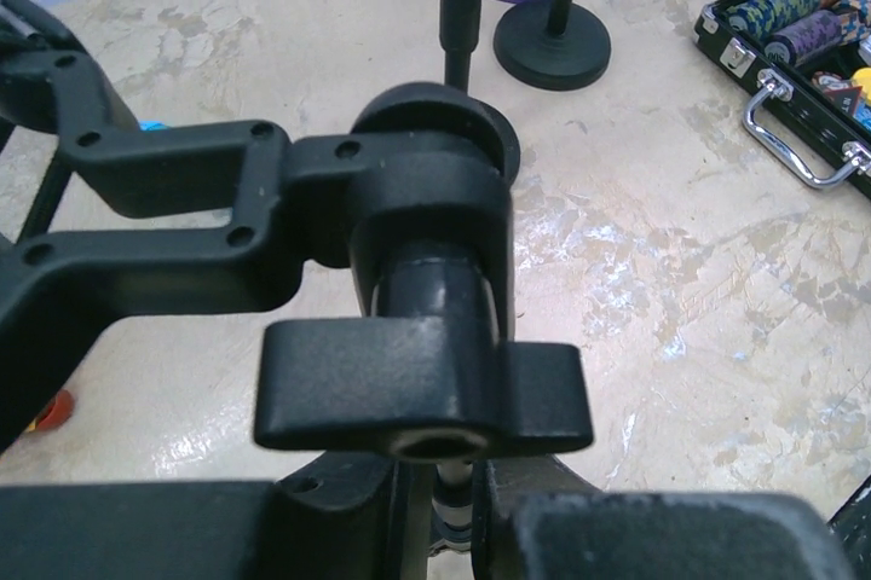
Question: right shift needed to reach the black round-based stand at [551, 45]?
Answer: yep

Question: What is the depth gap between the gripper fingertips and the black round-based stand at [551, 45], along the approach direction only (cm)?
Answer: 40.0 centimetres

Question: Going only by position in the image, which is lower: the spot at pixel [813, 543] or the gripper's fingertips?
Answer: the spot at pixel [813, 543]

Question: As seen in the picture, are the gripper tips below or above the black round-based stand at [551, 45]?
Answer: below

